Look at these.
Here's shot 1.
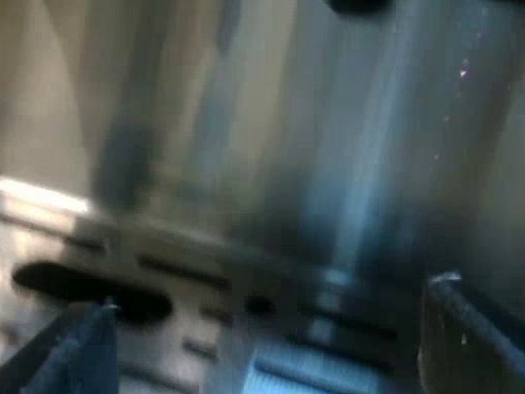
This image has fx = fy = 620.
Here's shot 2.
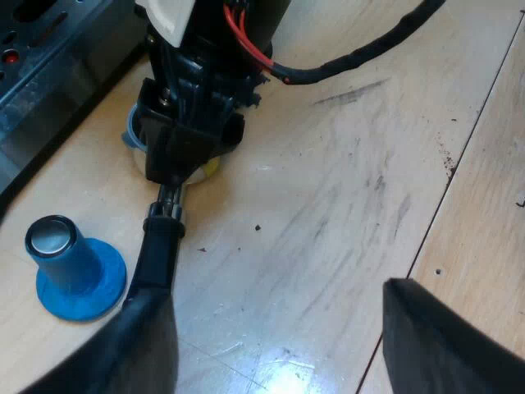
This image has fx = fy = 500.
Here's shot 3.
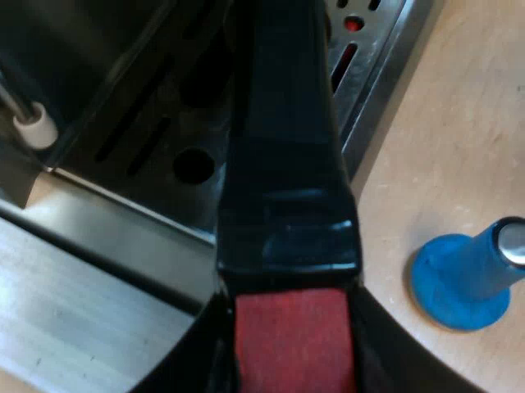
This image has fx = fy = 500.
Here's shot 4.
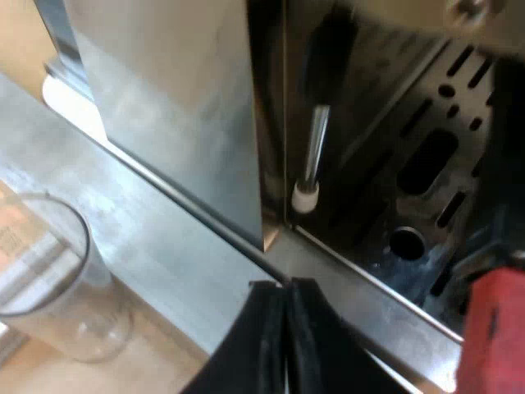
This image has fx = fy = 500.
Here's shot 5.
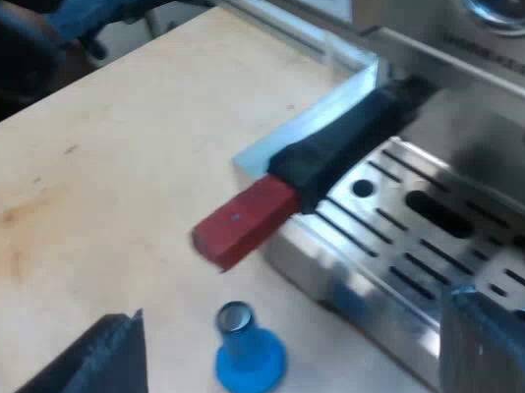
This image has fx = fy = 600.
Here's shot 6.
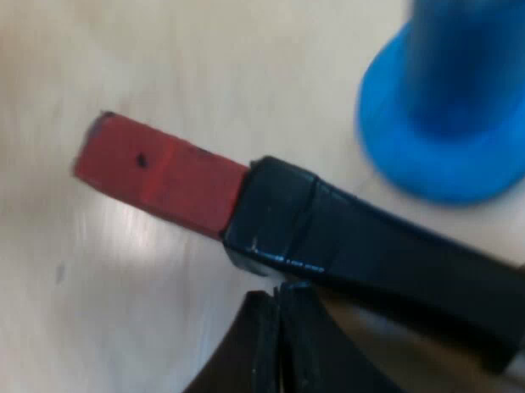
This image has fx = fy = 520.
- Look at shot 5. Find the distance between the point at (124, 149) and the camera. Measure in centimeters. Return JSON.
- {"result_cm": 61}
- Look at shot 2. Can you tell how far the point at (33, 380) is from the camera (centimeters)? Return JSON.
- {"result_cm": 28}
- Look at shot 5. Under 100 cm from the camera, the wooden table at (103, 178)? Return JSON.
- {"result": true}
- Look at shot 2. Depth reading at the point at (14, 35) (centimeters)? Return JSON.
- {"result_cm": 32}
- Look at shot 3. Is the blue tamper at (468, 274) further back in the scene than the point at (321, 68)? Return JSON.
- {"result": true}
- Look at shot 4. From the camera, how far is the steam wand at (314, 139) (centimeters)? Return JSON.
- {"result_cm": 20}
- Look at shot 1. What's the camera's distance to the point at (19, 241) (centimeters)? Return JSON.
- {"result_cm": 23}
